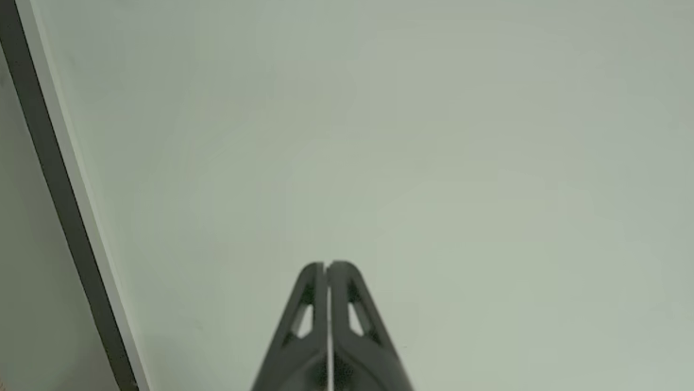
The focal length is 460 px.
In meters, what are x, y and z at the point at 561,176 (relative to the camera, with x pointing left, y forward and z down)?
(-0.326, 0.725, -0.028)

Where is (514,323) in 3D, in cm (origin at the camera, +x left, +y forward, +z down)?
(-30.3, 83.3, 23.3)

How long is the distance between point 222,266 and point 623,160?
0.659 m

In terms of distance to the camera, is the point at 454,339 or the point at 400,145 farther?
the point at 454,339

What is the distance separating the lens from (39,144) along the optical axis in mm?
696

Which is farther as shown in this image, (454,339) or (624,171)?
(454,339)

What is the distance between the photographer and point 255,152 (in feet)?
2.332

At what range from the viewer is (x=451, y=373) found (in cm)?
88.0

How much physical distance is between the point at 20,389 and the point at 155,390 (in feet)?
1.050

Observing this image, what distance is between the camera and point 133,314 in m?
0.831

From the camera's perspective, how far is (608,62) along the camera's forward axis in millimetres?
662

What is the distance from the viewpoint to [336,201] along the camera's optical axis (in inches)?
29.31

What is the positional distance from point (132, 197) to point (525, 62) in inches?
24.73

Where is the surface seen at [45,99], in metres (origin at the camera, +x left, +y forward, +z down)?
(0.445, 0.664, -0.143)

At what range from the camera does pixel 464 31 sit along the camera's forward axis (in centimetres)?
65.0

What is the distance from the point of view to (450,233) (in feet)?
2.512

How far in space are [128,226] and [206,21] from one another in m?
0.360

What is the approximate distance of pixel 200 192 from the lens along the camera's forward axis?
2.417 feet

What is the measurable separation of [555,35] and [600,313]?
485 millimetres

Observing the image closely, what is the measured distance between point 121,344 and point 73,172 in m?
0.357

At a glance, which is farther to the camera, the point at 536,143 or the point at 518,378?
the point at 518,378
